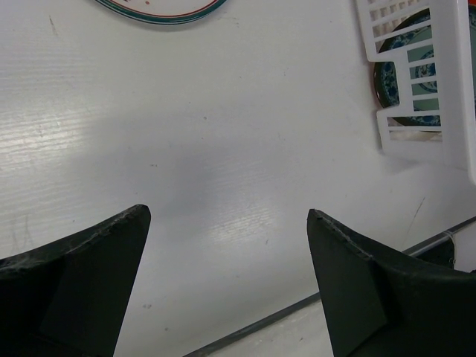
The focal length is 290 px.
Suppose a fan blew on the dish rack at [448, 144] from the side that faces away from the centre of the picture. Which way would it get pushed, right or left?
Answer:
left
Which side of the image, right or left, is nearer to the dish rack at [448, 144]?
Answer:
right
